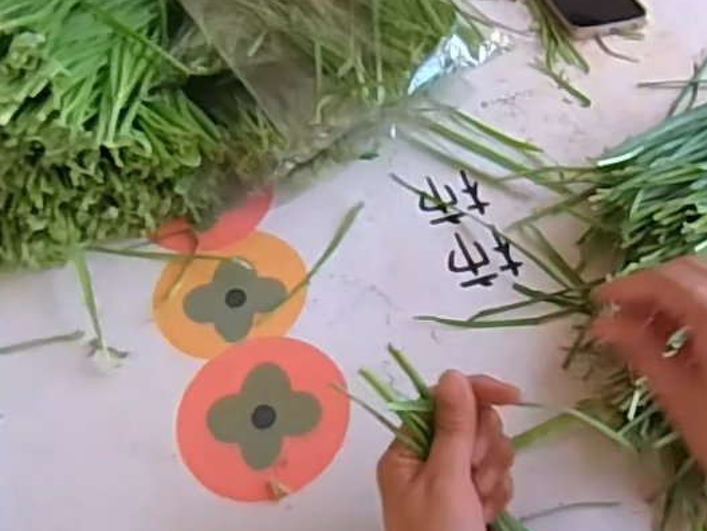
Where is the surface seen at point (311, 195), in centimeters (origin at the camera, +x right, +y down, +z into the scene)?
(-2.6, -5.1, 55.7)

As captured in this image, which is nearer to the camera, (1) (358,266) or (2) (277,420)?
(2) (277,420)

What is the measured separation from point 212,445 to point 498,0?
475 mm

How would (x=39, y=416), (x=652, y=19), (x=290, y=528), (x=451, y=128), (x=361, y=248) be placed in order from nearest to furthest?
(x=290, y=528) < (x=39, y=416) < (x=361, y=248) < (x=451, y=128) < (x=652, y=19)

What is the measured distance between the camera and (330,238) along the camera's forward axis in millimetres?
530

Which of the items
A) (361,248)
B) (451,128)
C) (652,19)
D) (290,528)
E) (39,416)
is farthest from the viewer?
(652,19)

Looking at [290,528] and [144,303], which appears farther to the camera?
[144,303]

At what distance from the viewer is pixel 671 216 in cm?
45.4

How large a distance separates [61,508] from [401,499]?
0.198 m

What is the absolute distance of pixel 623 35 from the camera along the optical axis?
651mm

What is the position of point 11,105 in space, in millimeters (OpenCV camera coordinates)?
(-196, -95, 484)

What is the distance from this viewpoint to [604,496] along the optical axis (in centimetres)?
40.8

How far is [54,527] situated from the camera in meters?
0.430

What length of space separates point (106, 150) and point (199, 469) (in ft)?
0.670

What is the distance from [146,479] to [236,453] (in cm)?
4.8

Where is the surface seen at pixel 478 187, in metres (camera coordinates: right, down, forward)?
(0.093, -0.058, 0.552)

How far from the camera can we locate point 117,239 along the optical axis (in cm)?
54.1

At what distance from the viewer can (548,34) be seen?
657 mm

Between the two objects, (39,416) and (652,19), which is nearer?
(39,416)

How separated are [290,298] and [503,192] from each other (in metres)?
0.170

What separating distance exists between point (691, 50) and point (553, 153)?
0.186 metres

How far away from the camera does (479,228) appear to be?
0.526 metres

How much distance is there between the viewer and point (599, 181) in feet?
1.705
